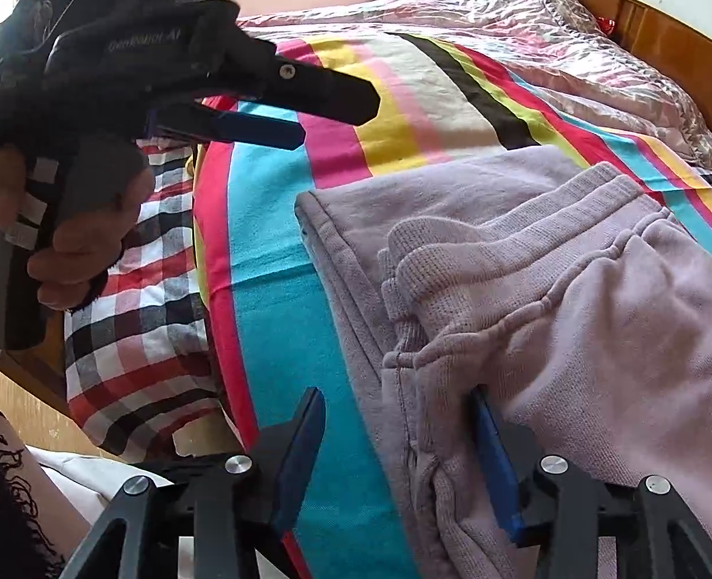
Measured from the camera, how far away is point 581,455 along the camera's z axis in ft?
0.316

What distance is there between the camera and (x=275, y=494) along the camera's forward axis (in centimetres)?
6.9

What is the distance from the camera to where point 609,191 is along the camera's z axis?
0.164 metres

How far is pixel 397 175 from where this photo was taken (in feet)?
0.687

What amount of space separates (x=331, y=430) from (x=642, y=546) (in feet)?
0.427

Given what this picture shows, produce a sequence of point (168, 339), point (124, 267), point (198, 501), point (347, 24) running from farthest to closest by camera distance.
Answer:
point (347, 24) → point (124, 267) → point (168, 339) → point (198, 501)

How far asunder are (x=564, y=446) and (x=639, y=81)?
137.8cm

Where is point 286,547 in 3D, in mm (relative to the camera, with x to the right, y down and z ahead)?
(-32, 106, 121)

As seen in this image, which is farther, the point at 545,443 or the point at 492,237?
the point at 492,237

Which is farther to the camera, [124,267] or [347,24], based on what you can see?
[347,24]

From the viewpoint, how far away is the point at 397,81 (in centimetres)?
32.6

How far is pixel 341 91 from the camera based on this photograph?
0.114 metres

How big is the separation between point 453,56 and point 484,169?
0.296m

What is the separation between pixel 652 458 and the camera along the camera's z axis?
3.49 inches

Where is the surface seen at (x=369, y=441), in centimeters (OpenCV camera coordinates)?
(0.5, 6.5, 14.6)

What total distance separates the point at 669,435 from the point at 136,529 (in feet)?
0.568

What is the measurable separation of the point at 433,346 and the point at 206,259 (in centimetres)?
16.5

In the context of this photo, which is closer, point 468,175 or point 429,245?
point 429,245

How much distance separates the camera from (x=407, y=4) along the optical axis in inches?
44.83

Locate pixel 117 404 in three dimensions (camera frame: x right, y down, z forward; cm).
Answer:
(-33.3, 14.9, 39.6)

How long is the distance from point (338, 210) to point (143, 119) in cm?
11.1

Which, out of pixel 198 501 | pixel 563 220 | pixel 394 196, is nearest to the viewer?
pixel 198 501

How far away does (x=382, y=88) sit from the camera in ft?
1.035
